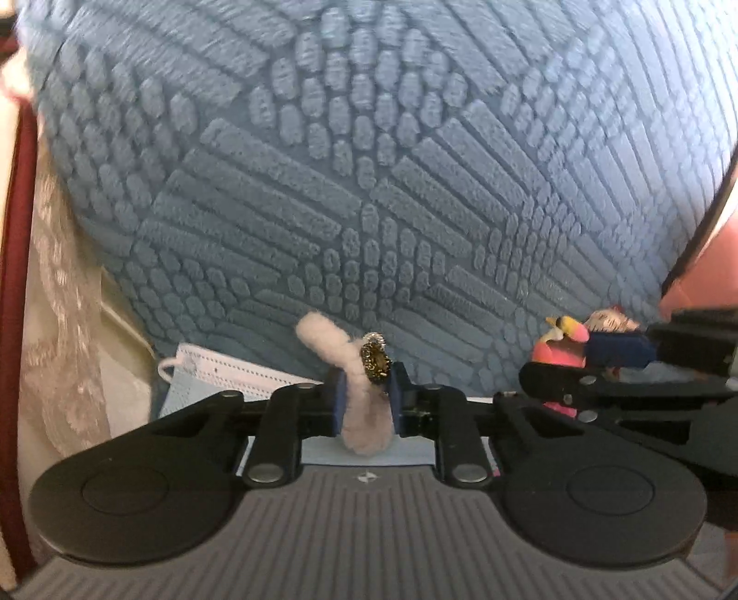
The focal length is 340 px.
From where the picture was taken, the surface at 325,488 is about 0.055 meters away.
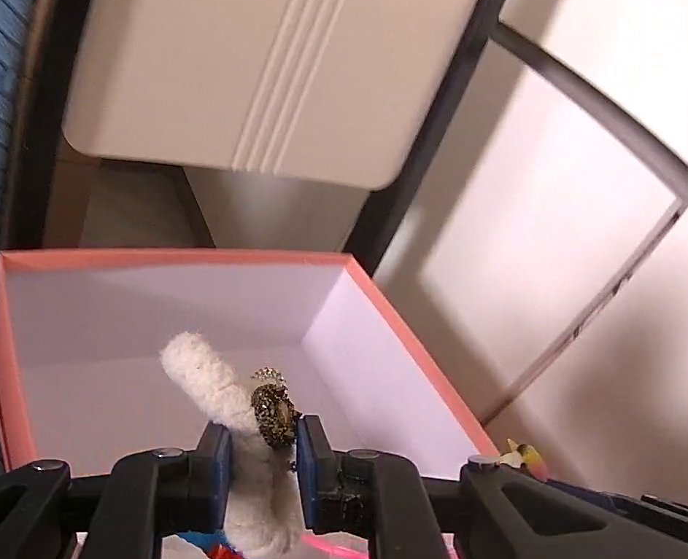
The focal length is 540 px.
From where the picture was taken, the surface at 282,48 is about 0.349 meters away.
